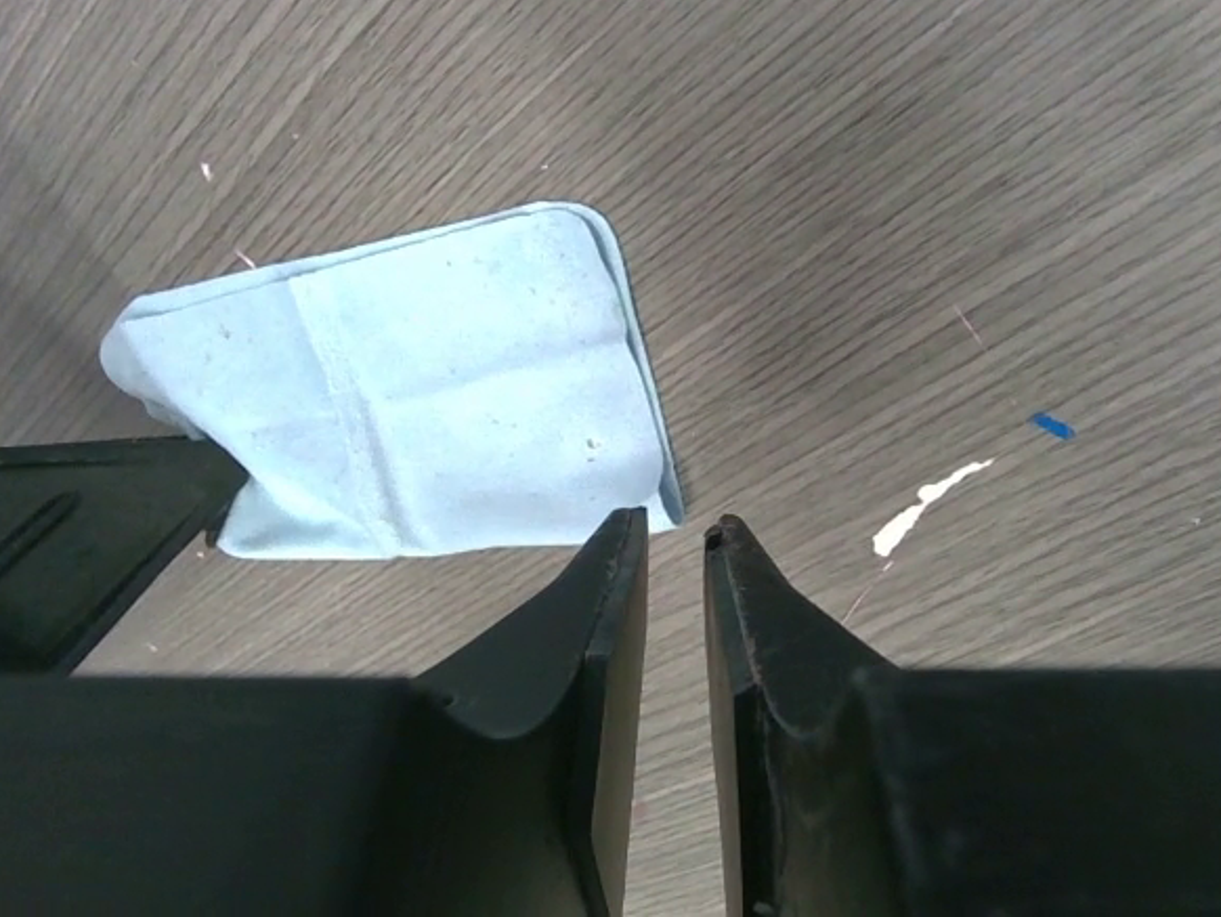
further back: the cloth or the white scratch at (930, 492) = the cloth
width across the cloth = 3 in
